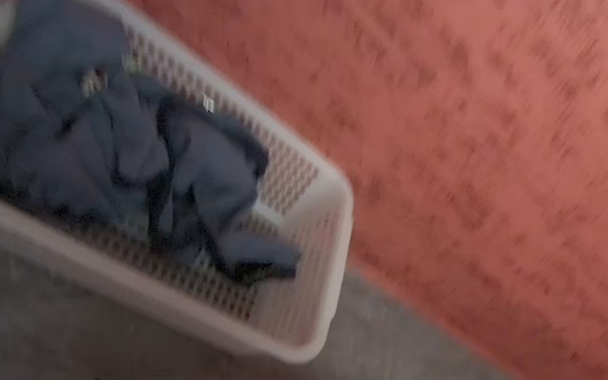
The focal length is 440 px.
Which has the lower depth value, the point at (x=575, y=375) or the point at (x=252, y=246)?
point at (x=252, y=246)
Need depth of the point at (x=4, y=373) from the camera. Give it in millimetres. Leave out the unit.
399
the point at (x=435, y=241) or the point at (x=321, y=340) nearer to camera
point at (x=321, y=340)
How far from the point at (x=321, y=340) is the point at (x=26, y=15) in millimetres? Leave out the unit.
353
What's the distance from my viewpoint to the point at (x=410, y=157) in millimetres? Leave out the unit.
557
